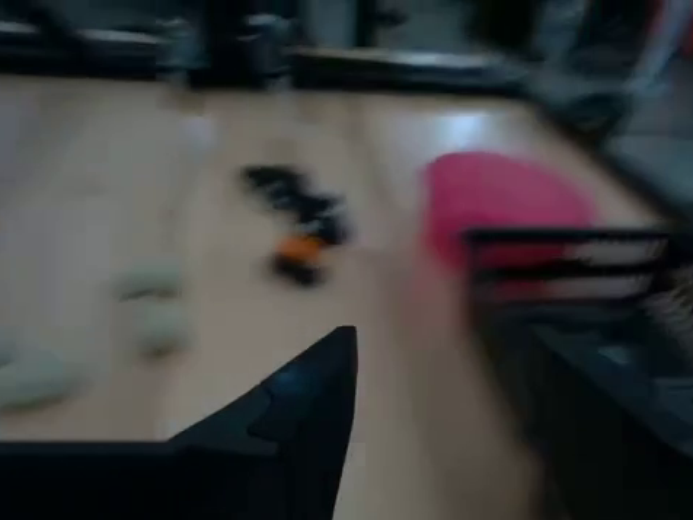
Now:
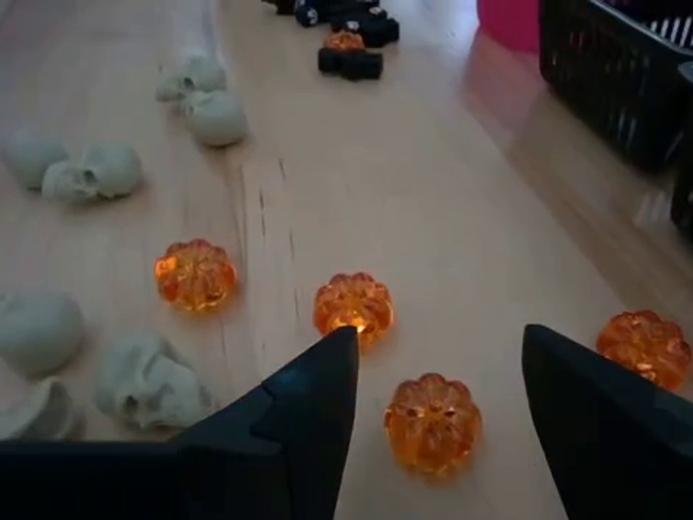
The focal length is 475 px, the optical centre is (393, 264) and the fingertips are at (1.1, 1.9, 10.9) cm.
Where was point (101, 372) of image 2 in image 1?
out of view
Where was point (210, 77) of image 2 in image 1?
[165, 278]
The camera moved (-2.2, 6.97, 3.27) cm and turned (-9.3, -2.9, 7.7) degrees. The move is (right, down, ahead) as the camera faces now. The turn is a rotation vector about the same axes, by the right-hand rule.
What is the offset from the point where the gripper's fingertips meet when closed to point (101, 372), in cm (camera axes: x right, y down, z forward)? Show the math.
In image 1: out of view, so can't triangulate
Estimated depth ≈ 11.3 cm
Right of the camera ≈ -7.1 cm
Down from the camera ≈ 2.6 cm
Offset = (right, down, depth) − fingertips = (-7.1, 2.6, 11.3) − (1.1, 1.9, 10.9) = (-8.2, 0.7, 0.4) cm
Is that point where the fingertips would close? no
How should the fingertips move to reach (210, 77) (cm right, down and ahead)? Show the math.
In image 1: (165, 278)
Lens distortion: small
Corrected for the turn = (165, 278) rotated by (9.3, 2.9, -7.7) degrees = (192, 230)
Shift in y = 230 − 77 = 153 px
Pixels from centre = 230 − 264 = -34 px
Depth = (focal length × move down − pixels from centre × move ahead) / shift = (475 × 6.97 − (-34) × 3.27) / 153 = (3310.75 − (-111.18)) / 153 = 3421.93 / 153 = 22.4 cm
Right of the camera = (x − centre x) × depth / focal length = (210 − 393) × 22.4 / 475 = -8.6 cm
Down from the camera = (y − centre y) × depth / focal length = (77 − 264) × 22.4 / 475 = -8.8 cm
Offset = (right, down, depth) − fingertips = (-8.6, -8.8, 22.4) − (1.1, 1.9, 10.9) = (-9.7, -10.7, 11.5) cm
Is that point where the fingertips would close? no
